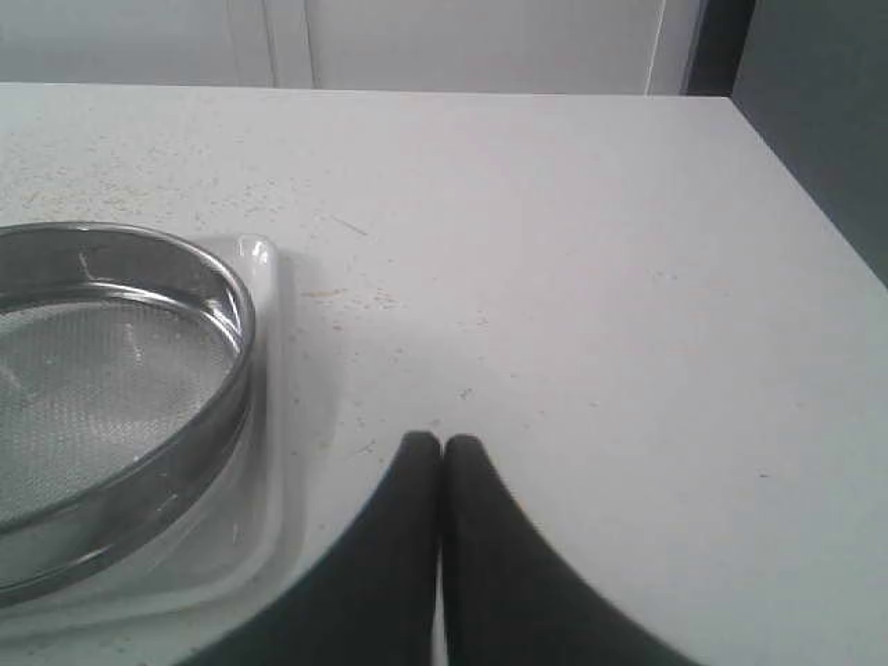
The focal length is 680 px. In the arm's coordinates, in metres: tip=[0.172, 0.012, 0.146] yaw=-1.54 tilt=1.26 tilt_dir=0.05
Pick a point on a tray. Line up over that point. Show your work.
Tray: pixel (271, 459)
Spot straight below the gripper: below the picture
Gap right in the picture: about -0.084 m
Gap up in the picture: about 0.133 m
Picture right, in the arm's axes = (cos(yaw), sin(yaw)) = (cos(-1.54), sin(-1.54)) = (0.031, -1.000)
Picture up, in the arm's axes = (-sin(yaw), cos(yaw)) = (1.000, 0.031)
Move = gap right * picture right + gap up * picture up = -0.084 * (0.031, -1.000) + 0.133 * (1.000, 0.031) = (0.130, 0.088) m
New position = tip + move = (0.172, 0.012) + (0.130, 0.088) = (0.302, 0.100) m
Distance to move = sqrt(0.130^2 + 0.088^2) = 0.157 m
Already lined up (within 0.02 m)? 0.157 >= 0.02, so no
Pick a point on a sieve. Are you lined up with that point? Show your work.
Sieve: pixel (97, 390)
Spot straight below the gripper: below the picture
Gap right in the picture: about -0.179 m
Gap up in the picture: about 0.175 m
Picture right, in the arm's axes = (cos(yaw), sin(yaw)) = (cos(-1.54), sin(-1.54)) = (0.031, -1.000)
Picture up, in the arm's axes = (-sin(yaw), cos(yaw)) = (1.000, 0.031)
Move = gap right * picture right + gap up * picture up = -0.179 * (0.031, -1.000) + 0.175 * (1.000, 0.031) = (0.169, 0.184) m
New position = tip + move = (0.172, 0.012) + (0.169, 0.184) = (0.341, 0.196) m
Distance to move = sqrt(0.169^2 + 0.184^2) = 0.250 m
Lined up (within 0.02 m)? 0.250 >= 0.02, so no
